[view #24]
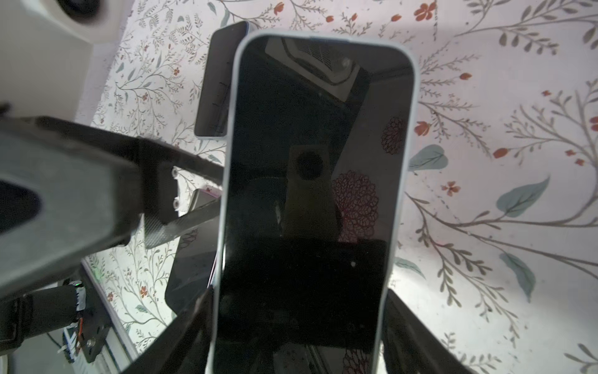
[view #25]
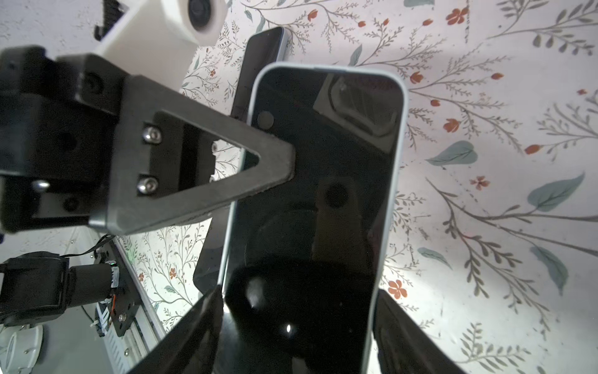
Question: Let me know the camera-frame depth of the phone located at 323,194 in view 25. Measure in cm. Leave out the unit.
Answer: 9.4

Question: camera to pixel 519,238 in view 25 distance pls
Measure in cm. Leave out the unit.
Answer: 14.4

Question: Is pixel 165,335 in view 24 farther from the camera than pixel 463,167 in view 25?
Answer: no

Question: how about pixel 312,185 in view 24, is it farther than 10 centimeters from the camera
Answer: no

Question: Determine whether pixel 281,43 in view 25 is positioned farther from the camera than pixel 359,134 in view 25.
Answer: yes

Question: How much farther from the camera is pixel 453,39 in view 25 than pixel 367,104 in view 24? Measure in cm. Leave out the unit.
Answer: 10.8

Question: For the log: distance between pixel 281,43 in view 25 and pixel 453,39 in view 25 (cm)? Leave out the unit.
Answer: 19.9

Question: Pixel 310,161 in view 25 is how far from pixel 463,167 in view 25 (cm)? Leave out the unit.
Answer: 14.7

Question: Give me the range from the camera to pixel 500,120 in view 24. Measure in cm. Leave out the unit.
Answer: 15.0

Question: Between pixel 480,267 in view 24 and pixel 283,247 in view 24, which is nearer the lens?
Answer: pixel 283,247 in view 24

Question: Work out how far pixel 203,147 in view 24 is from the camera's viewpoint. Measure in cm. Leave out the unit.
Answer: 29.2

